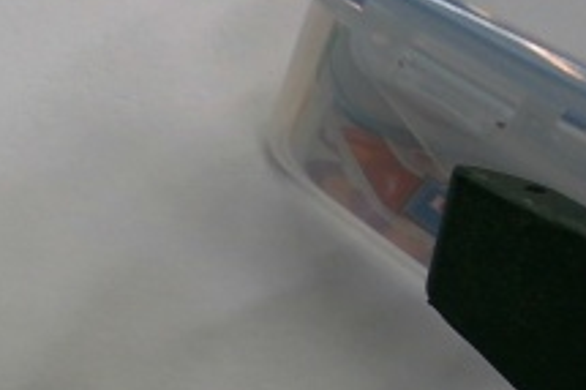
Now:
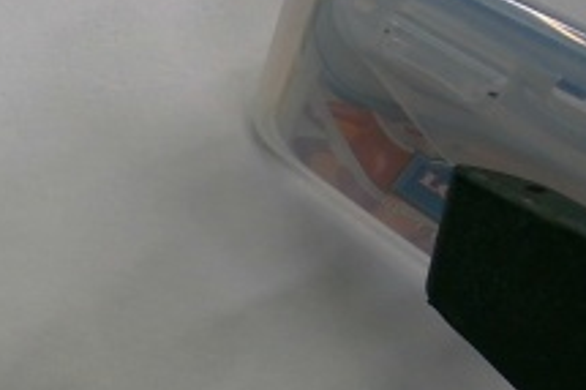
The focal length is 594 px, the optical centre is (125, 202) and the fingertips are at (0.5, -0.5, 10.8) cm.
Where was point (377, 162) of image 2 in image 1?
[388, 185]
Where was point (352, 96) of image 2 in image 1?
[366, 123]
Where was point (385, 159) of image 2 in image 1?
[396, 182]
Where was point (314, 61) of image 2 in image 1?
[329, 88]
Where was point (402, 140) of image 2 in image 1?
[412, 164]
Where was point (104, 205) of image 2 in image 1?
[120, 219]
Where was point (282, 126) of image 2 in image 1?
[296, 149]
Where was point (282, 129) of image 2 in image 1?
[296, 151]
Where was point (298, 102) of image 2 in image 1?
[313, 126]
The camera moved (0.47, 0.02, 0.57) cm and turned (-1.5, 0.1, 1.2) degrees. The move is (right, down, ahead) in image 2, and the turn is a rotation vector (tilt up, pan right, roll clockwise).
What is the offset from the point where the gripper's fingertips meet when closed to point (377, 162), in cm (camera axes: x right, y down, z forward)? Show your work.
Same point in image 1: (388, 185)
Lens distortion: small
With the camera's turn undone = (388, 185) rotated by (1.5, -0.1, -1.2) degrees = (387, 164)
Disparity in x = 387 - 377 = 10 px
Pixels from centre = 387 - 125 = 262 px
Depth = (focal length · move right - pixels from centre · move ahead) / disparity = (594 · 0.47 - 262 · 0.57) / 10 = (279.18 - 149.34) / 10 = 129.84 / 10 = 13.0 cm
Right of the camera = (x - centre x) · depth / focal length = (377 - 125) · 13.0 / 594 = 5.5 cm
Down from the camera = (y - centre y) · depth / focal length = (162 - 202) · 13.0 / 594 = -0.9 cm
From the fingertips = (right, down, depth) - fingertips = (5.5, -0.9, 13.0) - (0.5, -0.5, 10.8) = (5.0, -0.4, 2.2) cm
Between the fingers? no
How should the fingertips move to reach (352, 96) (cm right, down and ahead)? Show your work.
Same point in image 1: (366, 123)
Lens distortion: small
With the camera's turn undone = (366, 123) rotated by (1.5, -0.1, -1.2) degrees = (364, 102)
Disparity in x = 364 - 352 = 12 px
Pixels from centre = 364 - 125 = 239 px
Depth = (focal length · move right - pixels from centre · move ahead) / disparity = (594 · 0.47 - 239 · 0.57) / 12 = (279.18 - 136.23) / 12 = 142.95 / 12 = 11.9 cm
Right of the camera = (x - centre x) · depth / focal length = (352 - 125) · 11.9 / 594 = 4.5 cm
Down from the camera = (y - centre y) · depth / focal length = (96 - 202) · 11.9 / 594 = -2.1 cm
From the fingertips = (right, down, depth) - fingertips = (4.5, -2.1, 11.9) - (0.5, -0.5, 10.8) = (4.0, -1.6, 1.1) cm
Between the fingers? no
